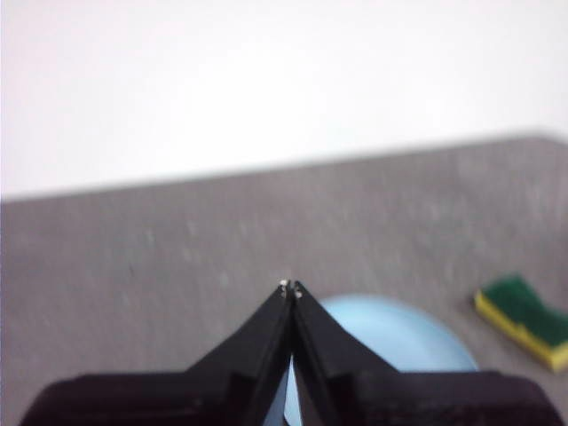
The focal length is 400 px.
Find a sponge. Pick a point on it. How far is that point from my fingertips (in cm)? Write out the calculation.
Where the fingertips would meet: at (290, 294), depth ≈ 13.3 cm
Sponge: at (524, 320), depth ≈ 45.1 cm
Forward = object depth - fingertip depth = 45.1 - 13.3 = 31.8 cm
Right of the fingertips ≈ 26.0 cm
Down from the fingertips ≈ 9.3 cm
Total distance = sqrt(forward^2 + right^2 + down^2) = sqrt(31.8^2 + 26.0^2 + 9.3^2) = 42.1 cm
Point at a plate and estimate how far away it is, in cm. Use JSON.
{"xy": [390, 333], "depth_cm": 45.7}
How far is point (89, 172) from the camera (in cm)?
73.8
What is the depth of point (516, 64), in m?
0.95
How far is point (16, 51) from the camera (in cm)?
61.1
